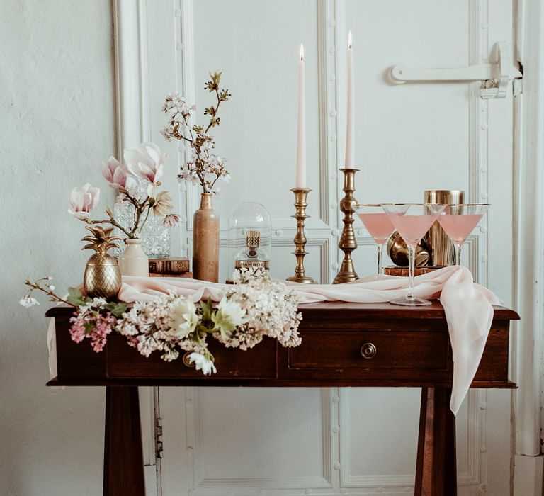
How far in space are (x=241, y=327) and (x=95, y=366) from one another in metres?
0.36

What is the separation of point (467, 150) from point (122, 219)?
1.06 m

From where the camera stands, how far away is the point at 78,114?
1767mm

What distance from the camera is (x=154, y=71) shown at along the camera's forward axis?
1771 millimetres

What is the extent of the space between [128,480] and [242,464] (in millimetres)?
512

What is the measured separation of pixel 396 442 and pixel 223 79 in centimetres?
126

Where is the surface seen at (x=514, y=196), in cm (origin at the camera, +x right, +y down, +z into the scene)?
(75, -16, 178)

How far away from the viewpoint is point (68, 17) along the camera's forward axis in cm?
175

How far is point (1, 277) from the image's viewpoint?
69.7 inches

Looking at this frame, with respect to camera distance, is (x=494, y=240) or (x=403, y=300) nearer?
(x=403, y=300)

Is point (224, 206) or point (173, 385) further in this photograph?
point (224, 206)

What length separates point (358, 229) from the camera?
1783 mm

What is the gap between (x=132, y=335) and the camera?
116 cm

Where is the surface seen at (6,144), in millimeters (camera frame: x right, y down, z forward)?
(-811, -314, 1758)

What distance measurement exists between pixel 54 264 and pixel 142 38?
0.74m

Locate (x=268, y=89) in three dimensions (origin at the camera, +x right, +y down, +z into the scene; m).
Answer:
(-0.01, -0.49, 1.77)

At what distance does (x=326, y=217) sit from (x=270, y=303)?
2.35 feet

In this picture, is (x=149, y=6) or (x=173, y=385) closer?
(x=173, y=385)

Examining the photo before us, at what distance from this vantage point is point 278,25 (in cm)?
176

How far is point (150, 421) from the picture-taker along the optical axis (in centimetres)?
180

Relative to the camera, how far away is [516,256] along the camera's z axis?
178 centimetres
